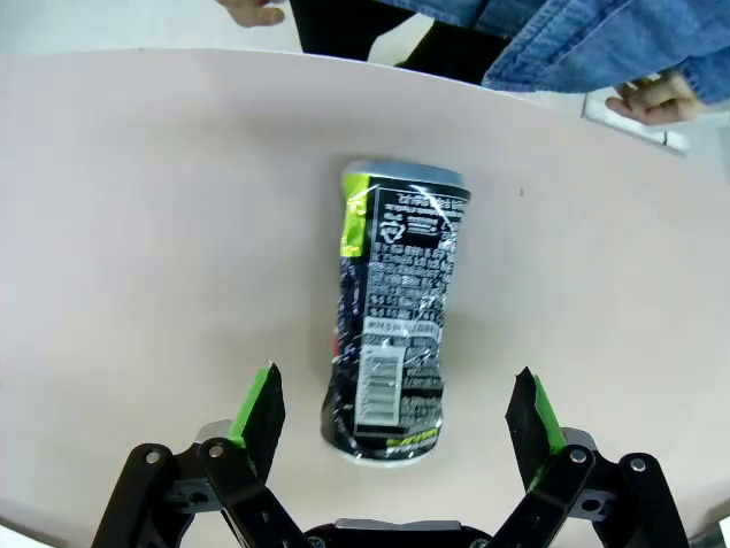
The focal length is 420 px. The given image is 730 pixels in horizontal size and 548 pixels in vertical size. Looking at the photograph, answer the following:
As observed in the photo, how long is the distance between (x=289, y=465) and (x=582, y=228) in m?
0.196

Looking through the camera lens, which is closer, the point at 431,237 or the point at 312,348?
the point at 431,237

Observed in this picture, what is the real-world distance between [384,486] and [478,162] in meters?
0.173

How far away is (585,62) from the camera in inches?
7.55

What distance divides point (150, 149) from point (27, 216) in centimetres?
7.9

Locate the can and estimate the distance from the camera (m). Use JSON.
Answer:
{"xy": [394, 332], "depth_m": 0.147}

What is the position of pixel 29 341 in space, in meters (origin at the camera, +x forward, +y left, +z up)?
(0.170, 0.180, -0.035)

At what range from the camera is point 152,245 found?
0.565 ft

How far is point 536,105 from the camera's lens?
0.183 metres

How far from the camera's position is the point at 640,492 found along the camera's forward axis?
75 mm

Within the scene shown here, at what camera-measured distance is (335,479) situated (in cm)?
20.2

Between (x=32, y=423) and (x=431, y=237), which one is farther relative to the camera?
(x=32, y=423)

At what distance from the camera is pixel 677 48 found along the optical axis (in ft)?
0.494

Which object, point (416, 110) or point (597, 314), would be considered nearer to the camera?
point (416, 110)

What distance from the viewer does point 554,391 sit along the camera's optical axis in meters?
0.210

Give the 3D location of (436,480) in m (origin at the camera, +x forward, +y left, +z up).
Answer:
(0.210, -0.039, -0.114)

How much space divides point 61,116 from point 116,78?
0.114ft

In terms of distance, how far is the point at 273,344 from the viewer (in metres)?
0.186
